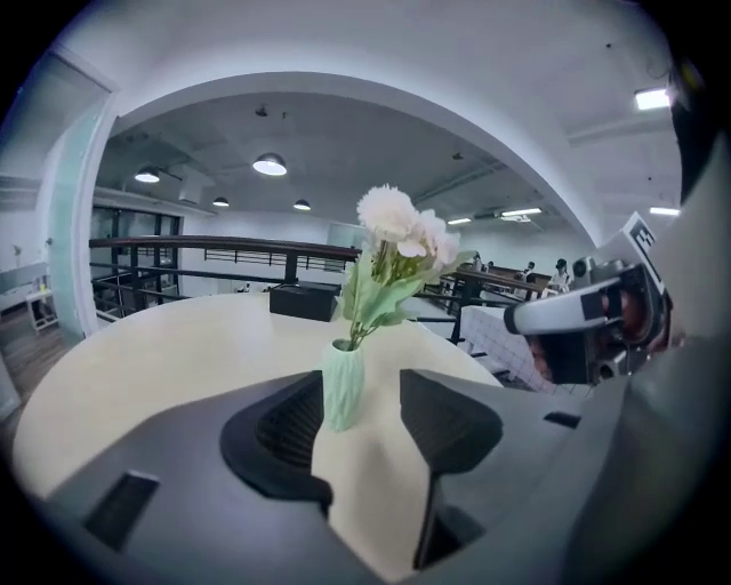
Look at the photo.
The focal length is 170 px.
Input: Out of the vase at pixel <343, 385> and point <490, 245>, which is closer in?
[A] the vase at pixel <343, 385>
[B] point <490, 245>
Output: [A]
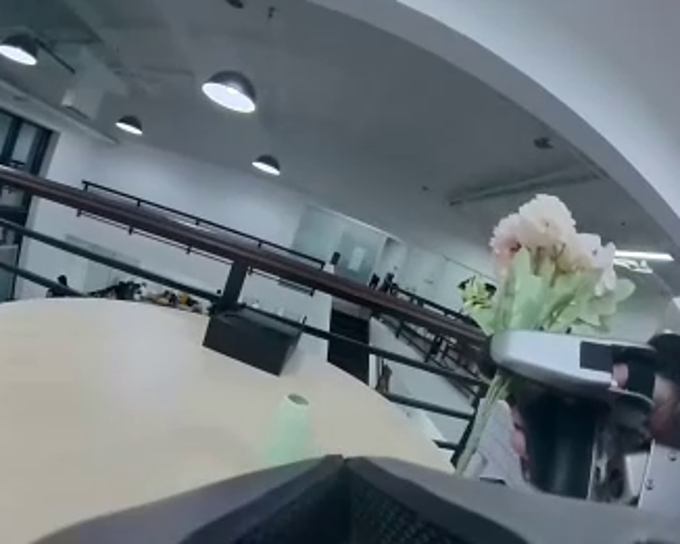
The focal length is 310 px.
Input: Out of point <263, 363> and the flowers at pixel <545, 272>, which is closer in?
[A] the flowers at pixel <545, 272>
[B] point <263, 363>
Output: [A]
